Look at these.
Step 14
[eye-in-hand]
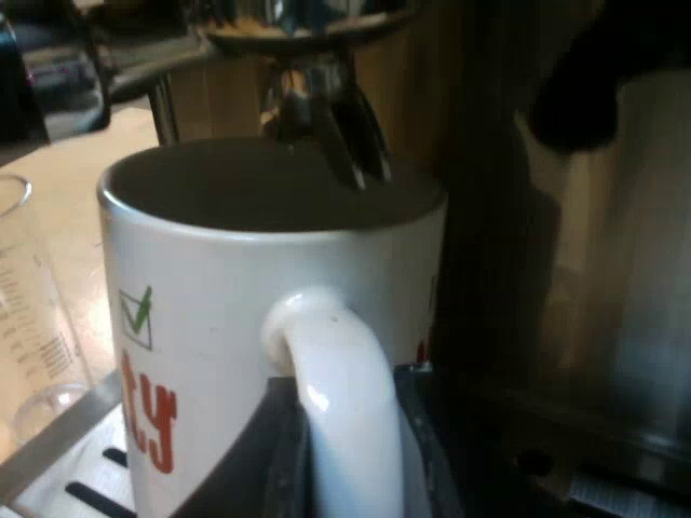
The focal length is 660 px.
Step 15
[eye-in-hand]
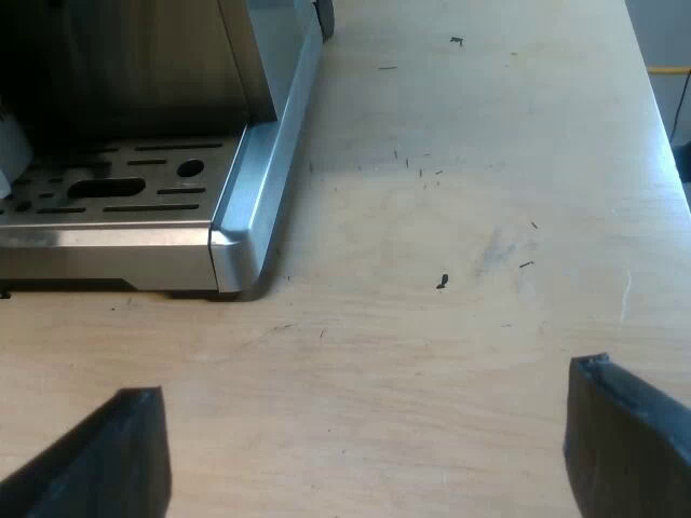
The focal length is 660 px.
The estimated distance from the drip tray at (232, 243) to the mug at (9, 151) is 189 millimetres.
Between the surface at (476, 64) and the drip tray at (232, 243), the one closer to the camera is the drip tray at (232, 243).
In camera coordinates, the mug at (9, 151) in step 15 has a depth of 468 millimetres.
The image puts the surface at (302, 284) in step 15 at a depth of 447 millimetres.
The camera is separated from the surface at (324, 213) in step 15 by 492 millimetres.
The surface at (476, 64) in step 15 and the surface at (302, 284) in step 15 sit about 283 millimetres from each other.
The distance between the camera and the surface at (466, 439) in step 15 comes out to 356 millimetres.
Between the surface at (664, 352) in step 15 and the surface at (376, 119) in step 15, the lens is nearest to the surface at (664, 352) in step 15.
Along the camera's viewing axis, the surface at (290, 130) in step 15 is 507 millimetres out.
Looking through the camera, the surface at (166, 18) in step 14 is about 123 millimetres away.
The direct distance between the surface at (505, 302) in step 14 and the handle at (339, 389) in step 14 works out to 116 millimetres.
